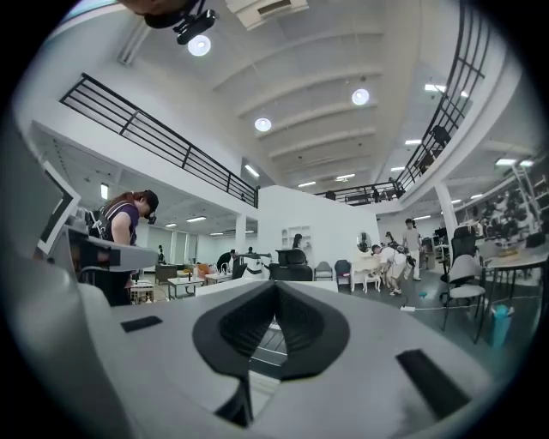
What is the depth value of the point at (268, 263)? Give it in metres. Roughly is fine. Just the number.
3.9
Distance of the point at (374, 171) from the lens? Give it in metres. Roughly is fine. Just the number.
5.6
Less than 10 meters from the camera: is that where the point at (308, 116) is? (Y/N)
Y
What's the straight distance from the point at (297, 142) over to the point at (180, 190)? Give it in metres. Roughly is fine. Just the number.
5.3
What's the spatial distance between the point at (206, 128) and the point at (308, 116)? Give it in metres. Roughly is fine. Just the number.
3.8
